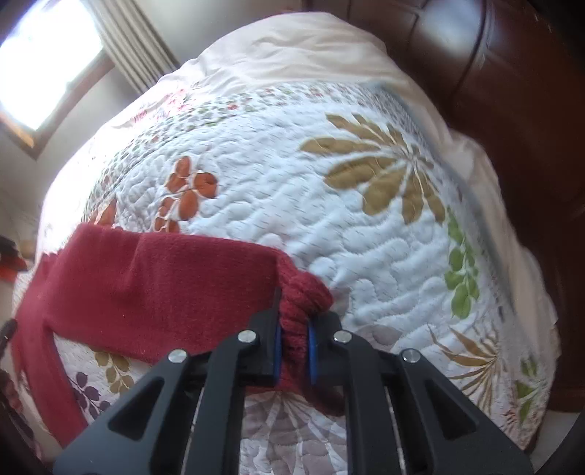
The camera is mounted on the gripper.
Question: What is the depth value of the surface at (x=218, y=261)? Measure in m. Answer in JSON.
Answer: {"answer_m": 0.149}

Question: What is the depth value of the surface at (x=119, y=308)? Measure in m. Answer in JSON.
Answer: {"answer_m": 0.183}

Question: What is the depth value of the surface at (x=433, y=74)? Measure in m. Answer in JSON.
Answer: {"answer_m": 0.336}

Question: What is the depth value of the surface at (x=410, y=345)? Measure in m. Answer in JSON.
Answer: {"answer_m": 0.122}

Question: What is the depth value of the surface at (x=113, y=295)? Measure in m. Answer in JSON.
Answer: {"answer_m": 0.184}

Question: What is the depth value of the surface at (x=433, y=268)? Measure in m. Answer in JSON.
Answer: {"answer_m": 0.138}

